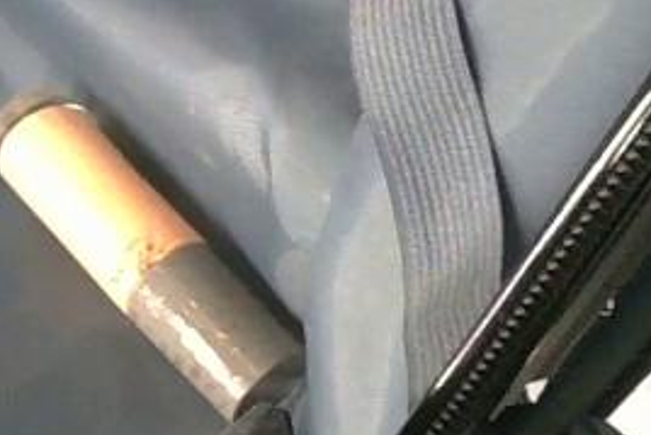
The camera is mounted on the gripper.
(1) How big is the grey cap along its longest side? A rough figure will do.
Solution: roughly 5 cm
(2) Before the grasp: does the grey cap fit within a 4.6 cm grip aperture?
Solution: yes
(3) Next: the elastic strap or the grey cap, which is closer to the camera?
Solution: the elastic strap
